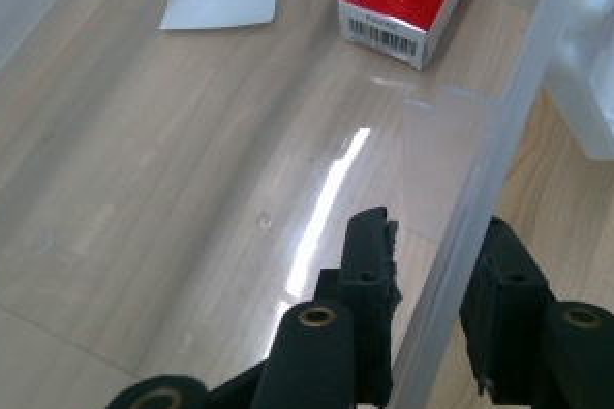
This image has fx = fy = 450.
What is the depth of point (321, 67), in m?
0.20
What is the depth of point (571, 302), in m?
0.07
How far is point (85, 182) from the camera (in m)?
0.18
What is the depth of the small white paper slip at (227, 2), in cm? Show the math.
Physical size ≈ 5.2 cm
Edge pixels: (168, 2), (275, 2)
Size in the image = 275 - 168 = 107 px
Distance from the camera = focal length · physical size / size in the image = 450 · 5.2 / 107 = 21.9 cm
